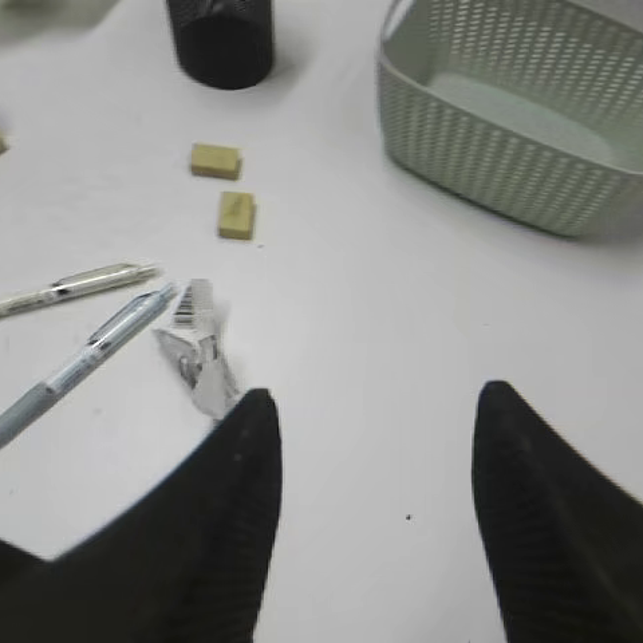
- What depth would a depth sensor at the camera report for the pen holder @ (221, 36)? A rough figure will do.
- about 0.47m
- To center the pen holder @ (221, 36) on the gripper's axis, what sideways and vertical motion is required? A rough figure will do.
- left 0.10m, then up 0.05m
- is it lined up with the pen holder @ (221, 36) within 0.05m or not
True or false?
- false
